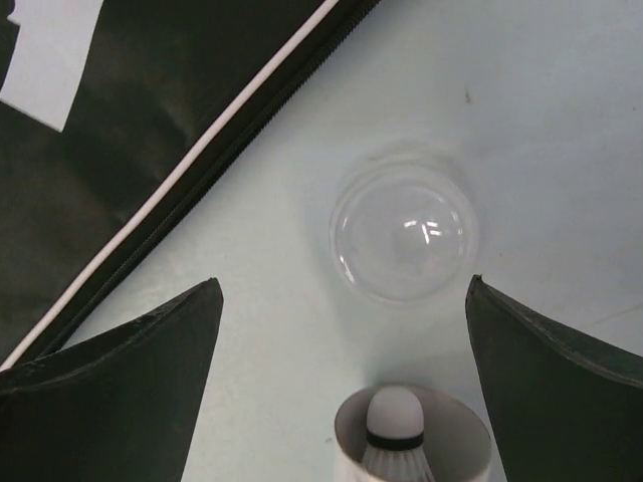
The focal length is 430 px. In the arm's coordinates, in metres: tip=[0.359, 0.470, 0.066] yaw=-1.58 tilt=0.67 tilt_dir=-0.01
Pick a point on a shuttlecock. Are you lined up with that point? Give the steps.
Shuttlecock: at (395, 459)
Going straight down, the gripper lands at: (342, 254)
Error right in the picture ≈ 0.023 m
Error up in the picture ≈ -0.080 m
Picture right, in the arm's axes = (cos(yaw), sin(yaw)) = (cos(-1.58), sin(-1.58)) = (-0.009, -1.000)
Picture up, in the arm's axes = (-sin(yaw), cos(yaw)) = (1.000, -0.009)
Move = error right × picture right + error up × picture up = 0.023 × (-0.009, -1.000) + (-0.080) × (1.000, -0.009) = (-0.080, -0.022) m
Target = tip + move = (0.359, 0.470) + (-0.080, -0.022) = (0.279, 0.448) m
Length of the move = √((-0.080)² + (-0.022)²) = 0.083 m
Lined up (within 0.02 m)? 0.083 ≥ 0.02, so no
